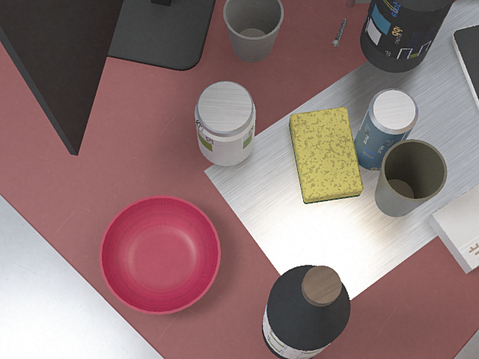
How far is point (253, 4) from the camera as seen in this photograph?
962mm

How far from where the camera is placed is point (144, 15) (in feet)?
3.292

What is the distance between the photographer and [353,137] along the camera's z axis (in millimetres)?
965

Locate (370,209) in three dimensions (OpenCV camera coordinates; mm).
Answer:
(158, 35, 938)

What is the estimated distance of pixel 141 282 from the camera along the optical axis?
907 millimetres

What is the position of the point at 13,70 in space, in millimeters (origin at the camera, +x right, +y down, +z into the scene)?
(-287, -138, 991)

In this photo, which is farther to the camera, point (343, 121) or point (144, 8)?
point (144, 8)

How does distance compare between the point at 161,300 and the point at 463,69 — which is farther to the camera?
the point at 463,69

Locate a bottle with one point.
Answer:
(305,312)

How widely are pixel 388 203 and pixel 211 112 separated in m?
0.225

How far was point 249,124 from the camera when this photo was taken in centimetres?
86.9

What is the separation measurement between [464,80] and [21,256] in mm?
960

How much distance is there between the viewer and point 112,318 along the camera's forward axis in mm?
1524

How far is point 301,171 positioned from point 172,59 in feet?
0.724

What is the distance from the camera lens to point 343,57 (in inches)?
39.28

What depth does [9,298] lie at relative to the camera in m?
1.535

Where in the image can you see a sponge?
(325,155)

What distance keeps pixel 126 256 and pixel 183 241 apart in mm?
68
